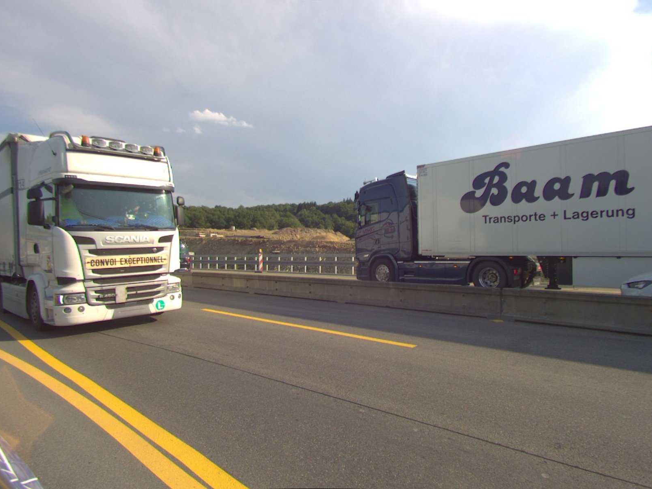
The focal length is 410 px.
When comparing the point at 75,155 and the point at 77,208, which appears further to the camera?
the point at 77,208

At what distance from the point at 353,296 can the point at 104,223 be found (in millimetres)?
5842

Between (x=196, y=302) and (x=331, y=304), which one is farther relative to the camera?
(x=196, y=302)

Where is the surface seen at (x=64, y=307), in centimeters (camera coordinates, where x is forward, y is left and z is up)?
(719, 466, -109)

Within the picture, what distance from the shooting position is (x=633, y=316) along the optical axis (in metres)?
6.45

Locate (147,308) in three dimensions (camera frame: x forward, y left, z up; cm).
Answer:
(817, 361, -125)

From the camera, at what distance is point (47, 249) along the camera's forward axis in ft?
23.5

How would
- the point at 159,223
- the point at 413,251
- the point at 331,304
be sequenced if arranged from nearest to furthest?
the point at 159,223
the point at 331,304
the point at 413,251

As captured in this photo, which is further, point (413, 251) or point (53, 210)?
point (413, 251)

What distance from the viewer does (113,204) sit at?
9808mm

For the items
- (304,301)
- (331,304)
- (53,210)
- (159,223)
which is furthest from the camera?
(304,301)

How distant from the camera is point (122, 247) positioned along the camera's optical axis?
7.89 metres

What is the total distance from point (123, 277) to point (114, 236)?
0.81 m

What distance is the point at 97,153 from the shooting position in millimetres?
7701

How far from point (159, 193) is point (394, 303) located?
18.7 feet

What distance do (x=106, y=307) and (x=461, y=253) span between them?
952 centimetres

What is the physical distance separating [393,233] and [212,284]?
22.6ft

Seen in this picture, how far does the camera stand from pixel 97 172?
7.68 meters

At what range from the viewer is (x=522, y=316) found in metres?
7.49

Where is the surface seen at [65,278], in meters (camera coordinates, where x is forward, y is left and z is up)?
(7.22, 4.68, -0.59)

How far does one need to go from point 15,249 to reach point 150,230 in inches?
122

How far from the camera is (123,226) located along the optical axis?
26.2ft

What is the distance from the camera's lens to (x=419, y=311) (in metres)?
9.07
